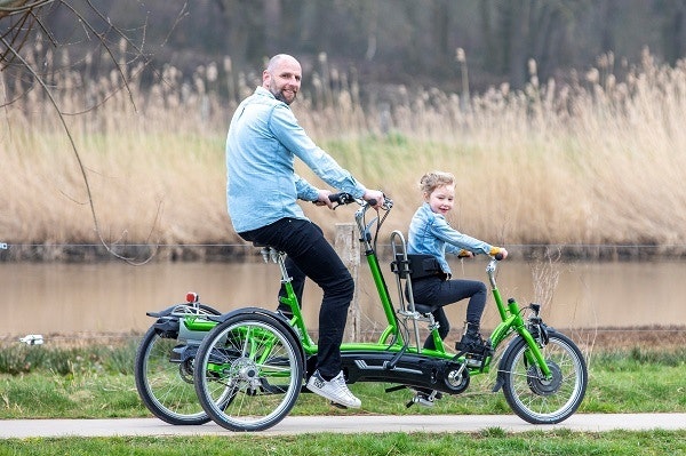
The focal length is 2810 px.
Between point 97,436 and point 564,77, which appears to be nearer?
point 97,436

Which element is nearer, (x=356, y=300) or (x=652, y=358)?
(x=356, y=300)

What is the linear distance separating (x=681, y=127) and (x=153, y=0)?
24.4m

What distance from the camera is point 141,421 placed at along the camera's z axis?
14.3 metres

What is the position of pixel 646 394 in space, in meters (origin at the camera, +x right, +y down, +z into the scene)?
(1.79, 0.99, 16.61)

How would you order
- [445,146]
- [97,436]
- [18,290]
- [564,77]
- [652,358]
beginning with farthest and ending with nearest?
[564,77] → [445,146] → [18,290] → [652,358] → [97,436]

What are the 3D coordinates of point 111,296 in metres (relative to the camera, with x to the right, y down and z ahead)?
(-2.15, 0.64, 26.17)

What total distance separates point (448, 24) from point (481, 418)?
47.9m

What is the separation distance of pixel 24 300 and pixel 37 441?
12.9 meters

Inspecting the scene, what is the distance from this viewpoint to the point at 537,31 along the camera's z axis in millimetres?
57062

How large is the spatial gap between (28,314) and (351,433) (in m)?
11.4

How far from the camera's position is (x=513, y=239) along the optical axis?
1179 inches

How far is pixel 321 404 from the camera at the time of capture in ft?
51.3

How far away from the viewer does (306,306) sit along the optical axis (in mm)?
24250

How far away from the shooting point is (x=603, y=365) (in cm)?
2034

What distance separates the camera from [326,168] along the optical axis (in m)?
12.9

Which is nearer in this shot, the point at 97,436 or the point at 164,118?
the point at 97,436

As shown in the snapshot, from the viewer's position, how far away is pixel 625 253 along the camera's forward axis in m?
25.2

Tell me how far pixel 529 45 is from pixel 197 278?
3166 centimetres

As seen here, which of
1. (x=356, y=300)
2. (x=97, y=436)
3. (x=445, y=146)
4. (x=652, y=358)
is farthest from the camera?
(x=445, y=146)

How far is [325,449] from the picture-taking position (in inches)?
478

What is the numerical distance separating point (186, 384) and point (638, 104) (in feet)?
51.8

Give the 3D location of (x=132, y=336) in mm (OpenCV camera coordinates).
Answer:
(-1640, 844, 21859)
